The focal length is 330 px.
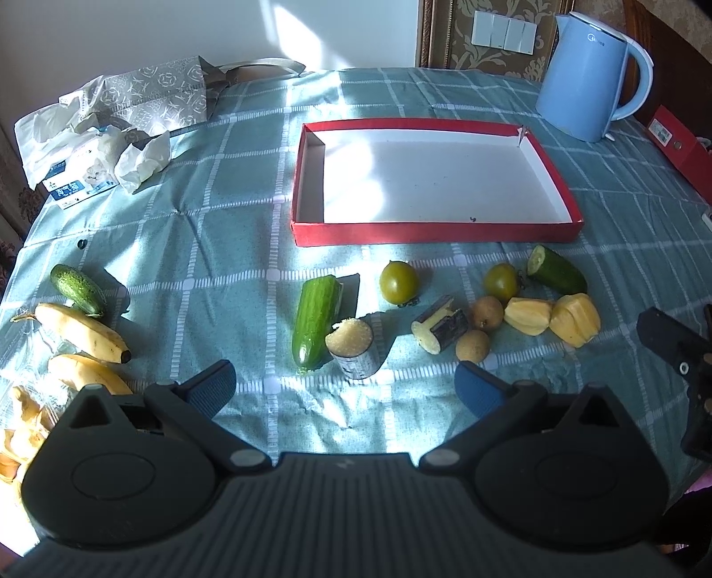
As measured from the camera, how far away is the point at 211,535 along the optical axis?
1.49 inches

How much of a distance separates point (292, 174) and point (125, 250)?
0.23 m

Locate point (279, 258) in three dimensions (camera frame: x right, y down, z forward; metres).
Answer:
(-0.063, -0.023, 0.317)

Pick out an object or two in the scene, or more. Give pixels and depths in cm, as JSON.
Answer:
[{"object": "tablecloth", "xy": [223, 214], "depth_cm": 35.2}, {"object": "red tray", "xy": [436, 231], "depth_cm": 30.3}]

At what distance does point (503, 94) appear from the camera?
519 mm

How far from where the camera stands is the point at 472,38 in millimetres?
565

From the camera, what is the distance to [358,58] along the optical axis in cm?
68.2

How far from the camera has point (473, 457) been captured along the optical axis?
0.198 ft

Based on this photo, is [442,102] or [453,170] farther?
[442,102]

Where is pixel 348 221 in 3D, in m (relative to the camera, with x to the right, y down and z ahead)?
(0.004, -0.063, 0.337)

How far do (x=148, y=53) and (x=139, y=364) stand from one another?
2.529 feet

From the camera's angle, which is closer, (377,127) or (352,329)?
(352,329)

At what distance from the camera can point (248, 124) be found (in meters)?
0.46

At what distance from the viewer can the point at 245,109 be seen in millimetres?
489

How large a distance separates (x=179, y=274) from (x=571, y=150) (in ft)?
1.98

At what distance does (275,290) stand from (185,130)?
1.231 feet

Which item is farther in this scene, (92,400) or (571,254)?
(571,254)

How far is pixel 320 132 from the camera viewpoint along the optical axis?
1.331 feet
